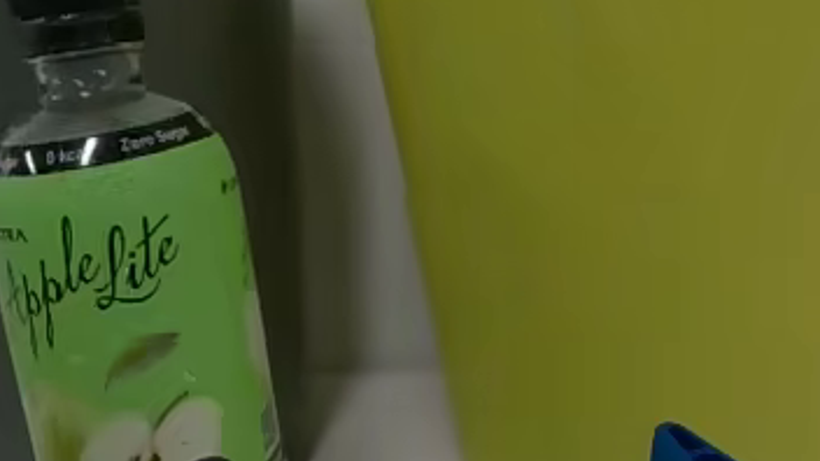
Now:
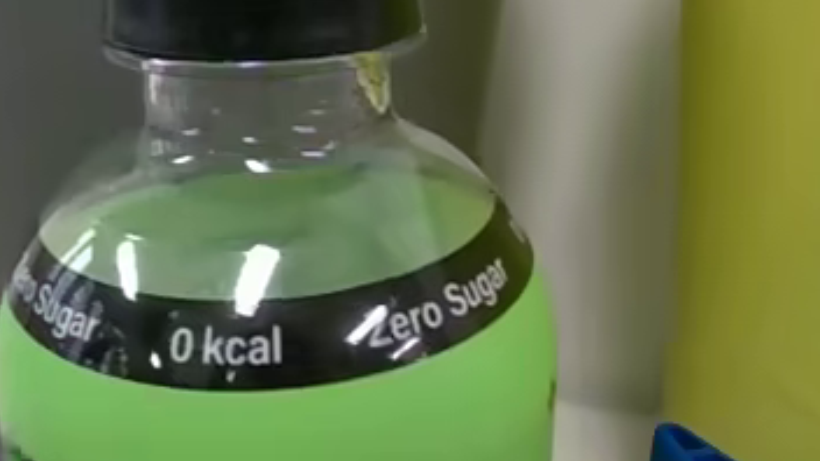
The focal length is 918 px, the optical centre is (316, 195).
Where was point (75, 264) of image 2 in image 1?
[9, 145]
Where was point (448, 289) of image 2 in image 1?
[157, 132]
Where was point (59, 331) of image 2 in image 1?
[3, 169]
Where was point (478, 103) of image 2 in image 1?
[281, 132]
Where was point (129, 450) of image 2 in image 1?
[33, 202]
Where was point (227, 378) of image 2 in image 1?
[67, 166]
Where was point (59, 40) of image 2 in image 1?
[5, 94]
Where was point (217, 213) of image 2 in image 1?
[64, 115]
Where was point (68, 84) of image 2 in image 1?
[12, 118]
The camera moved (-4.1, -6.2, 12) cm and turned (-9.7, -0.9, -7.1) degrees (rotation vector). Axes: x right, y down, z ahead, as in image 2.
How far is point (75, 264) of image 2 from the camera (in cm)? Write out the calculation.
Match in image 1: (9, 145)
Lens distortion: small
With the camera's turn undone = (9, 145) rotated by (9.7, 0.9, 7.1) degrees = (35, -51)
Parallax in y = -51 − 264 = -315 px
Pixels from centre = -51 − 195 = -246 px
Depth = (focal length × move down − pixels from centre × move ahead) / parallax = (918 × (-6.2) − (-246) × 12) / (-315) = (-5691.6 − (-2952)) / (-315) = -2739.6 / (-315) = 8.7 cm
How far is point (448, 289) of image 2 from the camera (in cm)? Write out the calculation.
Match in image 1: (157, 132)
Lens distortion: small
With the camera's turn undone = (157, 132) rotated by (9.7, 0.9, 7.1) degrees = (187, -46)
Parallax in y = -46 − 289 = -335 px
Pixels from centre = -46 − 195 = -241 px
Depth = (focal length × move down − pixels from centre × move ahead) / parallax = (918 × (-6.2) − (-241) × 12) / (-335) = (-5691.6 − (-2892)) / (-335) = -2799.6 / (-335) = 8.4 cm
